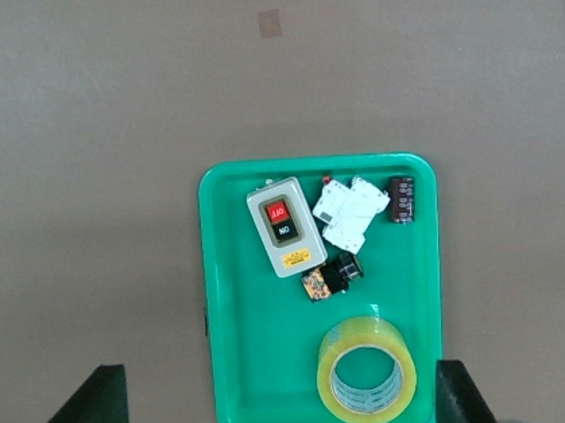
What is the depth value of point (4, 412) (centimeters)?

67.9 centimeters.

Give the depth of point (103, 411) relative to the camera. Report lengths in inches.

5.5 inches.

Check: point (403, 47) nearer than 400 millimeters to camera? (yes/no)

No.

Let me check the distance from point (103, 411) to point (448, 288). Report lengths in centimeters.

52.8 centimeters.

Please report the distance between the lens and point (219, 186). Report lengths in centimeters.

59.2 centimeters.

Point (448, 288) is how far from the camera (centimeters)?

60.8 centimeters.

